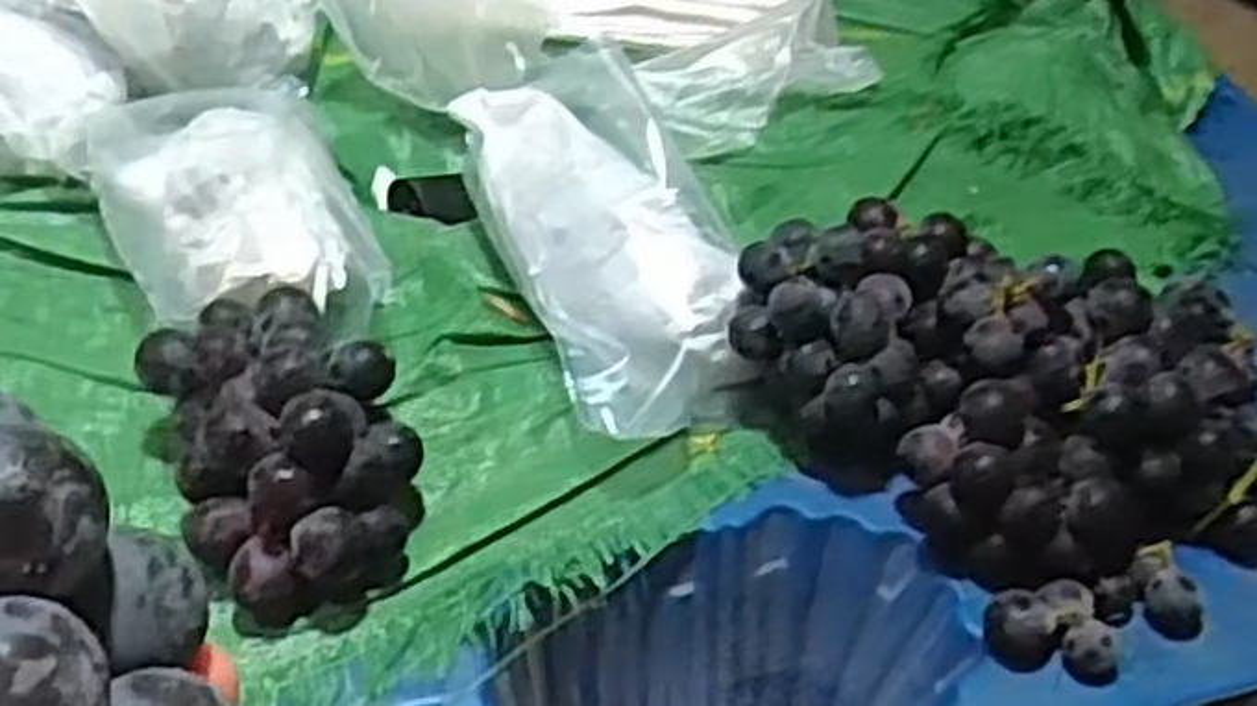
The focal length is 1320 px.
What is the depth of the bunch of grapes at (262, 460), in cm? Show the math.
Edge pixels: (229, 298), (336, 607)
True size: about 15.4 cm
Size in pixels = sqrt((336 - 229)^2 + (607 - 298)^2) = 327 px
Distance from the camera = focal length * true size / size in pixels = 1320 * 15.4 / 327 = 62.2 cm
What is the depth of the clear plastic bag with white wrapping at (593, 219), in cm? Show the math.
Edge pixels: (543, 64), (723, 423)
True size: about 22.4 cm
Size in pixels = sqrt((723 - 543)^2 + (423 - 64)^2) = 402 px
Distance from the camera = focal length * true size / size in pixels = 1320 * 22.4 / 402 = 73.6 cm
